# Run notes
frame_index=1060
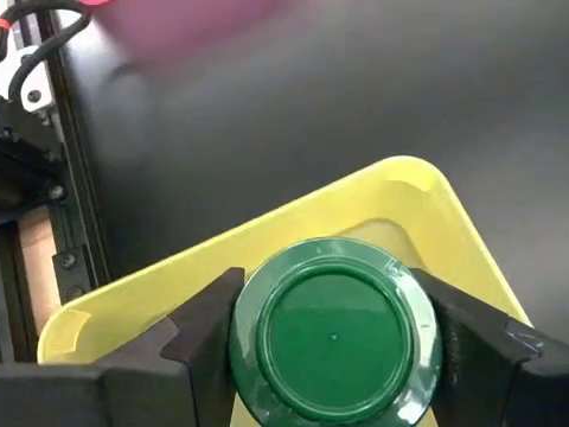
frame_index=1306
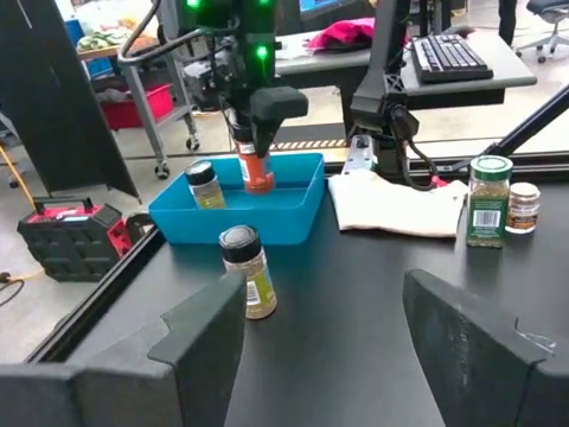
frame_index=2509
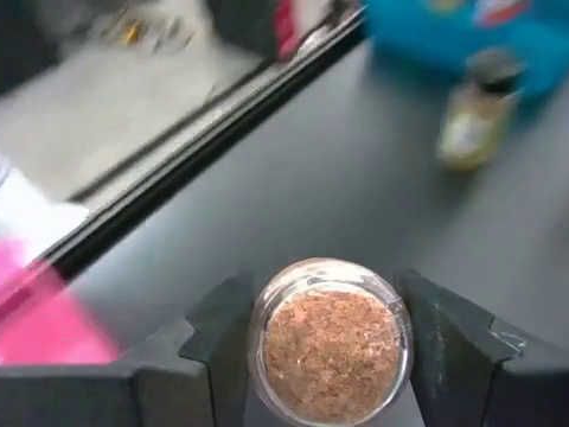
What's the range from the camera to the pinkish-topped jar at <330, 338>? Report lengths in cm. 8.8 centimetres
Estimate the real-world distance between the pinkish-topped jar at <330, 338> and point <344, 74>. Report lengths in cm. 45.6 centimetres
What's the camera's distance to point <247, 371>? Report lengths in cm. 8.7 centimetres
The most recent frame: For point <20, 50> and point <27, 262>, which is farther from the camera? Point <20, 50>
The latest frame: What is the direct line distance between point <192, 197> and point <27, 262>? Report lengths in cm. 15.4 centimetres
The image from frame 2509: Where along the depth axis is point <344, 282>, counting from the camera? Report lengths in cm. 9.1 centimetres
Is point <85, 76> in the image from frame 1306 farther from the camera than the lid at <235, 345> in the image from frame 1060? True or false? True
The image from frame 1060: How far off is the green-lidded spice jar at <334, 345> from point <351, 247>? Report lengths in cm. 2.1 centimetres
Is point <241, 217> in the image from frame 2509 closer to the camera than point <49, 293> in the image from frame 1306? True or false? True
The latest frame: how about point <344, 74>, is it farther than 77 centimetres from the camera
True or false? False
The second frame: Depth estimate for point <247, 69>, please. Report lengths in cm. 45.5 centimetres
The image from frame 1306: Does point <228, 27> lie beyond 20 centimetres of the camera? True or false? True
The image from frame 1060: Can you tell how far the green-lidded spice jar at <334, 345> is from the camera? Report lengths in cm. 7.7 centimetres
